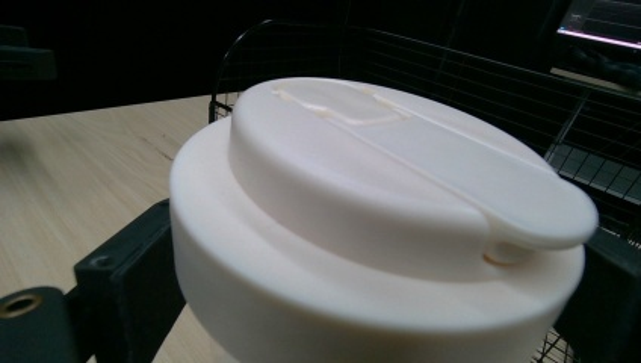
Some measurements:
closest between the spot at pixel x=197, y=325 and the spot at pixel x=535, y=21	the spot at pixel x=197, y=325
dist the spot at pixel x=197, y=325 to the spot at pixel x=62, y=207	6.8 inches
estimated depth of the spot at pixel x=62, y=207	11.1 inches
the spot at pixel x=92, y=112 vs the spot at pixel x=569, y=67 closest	the spot at pixel x=92, y=112
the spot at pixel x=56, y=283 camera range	8.7 inches
